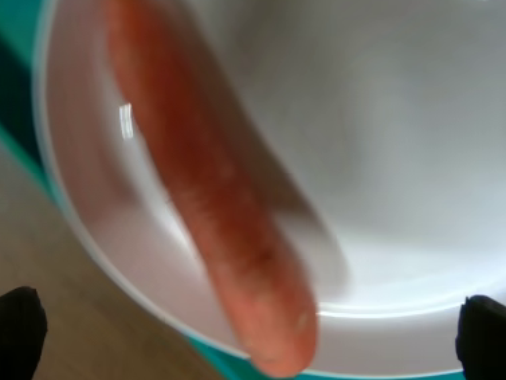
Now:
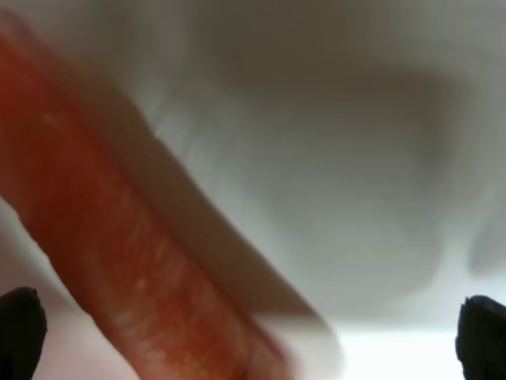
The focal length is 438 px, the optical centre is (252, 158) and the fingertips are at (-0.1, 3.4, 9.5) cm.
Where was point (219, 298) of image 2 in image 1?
[253, 195]
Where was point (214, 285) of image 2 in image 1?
[245, 183]
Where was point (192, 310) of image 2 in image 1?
[236, 201]
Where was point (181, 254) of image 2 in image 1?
[229, 158]
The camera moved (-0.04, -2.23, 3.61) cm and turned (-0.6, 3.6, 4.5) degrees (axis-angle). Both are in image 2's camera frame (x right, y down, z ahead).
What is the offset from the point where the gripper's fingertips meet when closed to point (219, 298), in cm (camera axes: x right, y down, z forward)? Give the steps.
Same point in image 1: (253, 195)
Lens distortion: small
Corrected for the turn = (253, 195) rotated by (0.6, -3.6, -4.5) degrees = (228, 191)
Parallax in y = 191 - 298 = -107 px
Pixels from centre = 191 - 158 = 33 px
Depth = (focal length * move down - pixels from centre * move ahead) / parallax = (438 * (-2.23) - 33 * 3.61) / (-107) = (-976.74 - 119.13) / (-107) = -1095.87 / (-107) = 10.2 cm
Right of the camera = (x - centre x) * depth / focal length = (219 - 252) * 10.2 / 438 = -0.8 cm
Down from the camera = (y - centre y) * depth / focal length = (298 - 158) * 10.2 / 438 = 3.3 cm
Offset = (right, down, depth) - fingertips = (-0.8, 3.3, 10.2) - (-0.1, 3.4, 9.5) = (-0.7, -0.1, 0.7) cm
If I closed now, would that point be between the fingertips? maybe
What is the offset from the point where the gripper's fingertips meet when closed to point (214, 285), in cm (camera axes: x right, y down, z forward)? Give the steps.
Same point in image 1: (245, 183)
Lens distortion: small
Corrected for the turn = (245, 183) rotated by (0.6, -3.6, -4.5) degrees = (219, 180)
Parallax in y = 180 - 285 = -105 px
Pixels from centre = 180 - 158 = 22 px
Depth = (focal length * move down - pixels from centre * move ahead) / parallax = (438 * (-2.23) - 22 * 3.61) / (-105) = (-976.74 - 79.42) / (-105) = -1056.16 / (-105) = 10.1 cm
Right of the camera = (x - centre x) * depth / focal length = (214 - 252) * 10.1 / 438 = -0.9 cm
Down from the camera = (y - centre y) * depth / focal length = (285 - 158) * 10.1 / 438 = 2.9 cm
Offset = (right, down, depth) - fingertips = (-0.9, 2.9, 10.1) - (-0.1, 3.4, 9.5) = (-0.8, -0.5, 0.6) cm
If I closed now, would that point be between the fingertips? maybe
